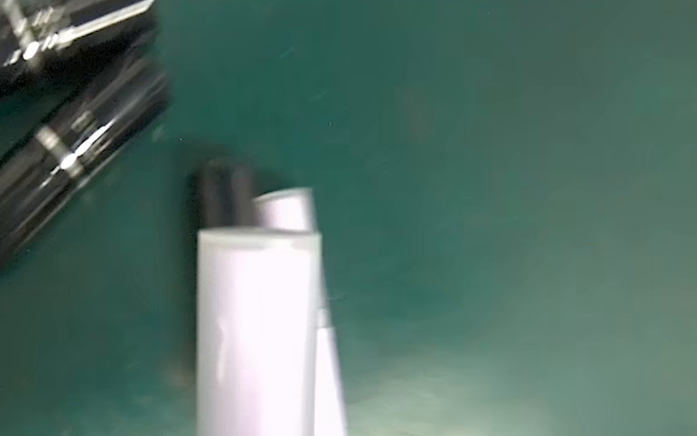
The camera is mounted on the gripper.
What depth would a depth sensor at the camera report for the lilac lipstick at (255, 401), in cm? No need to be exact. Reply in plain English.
The camera is 7 cm from the lilac lipstick at (255, 401).
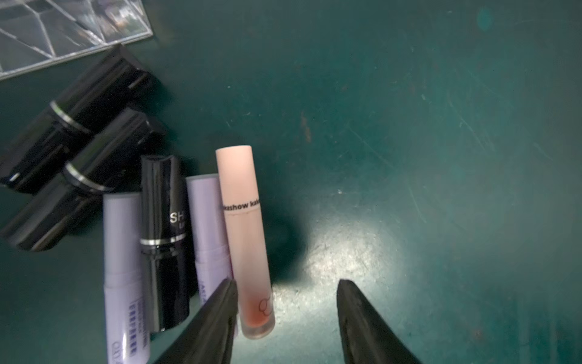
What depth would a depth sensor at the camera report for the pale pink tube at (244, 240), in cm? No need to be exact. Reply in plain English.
The camera is 10 cm from the pale pink tube at (244, 240).
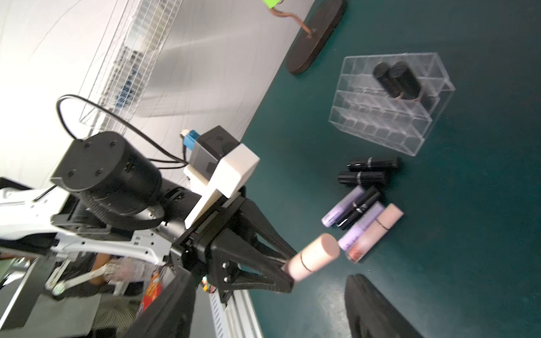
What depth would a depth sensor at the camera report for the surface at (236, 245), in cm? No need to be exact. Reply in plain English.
The camera is 20 cm from the surface at (236, 245).
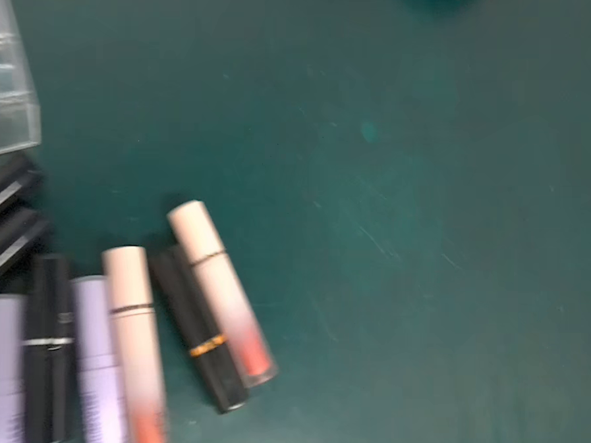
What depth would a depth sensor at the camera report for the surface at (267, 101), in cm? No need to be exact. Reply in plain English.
The camera is 28 cm from the surface at (267, 101).
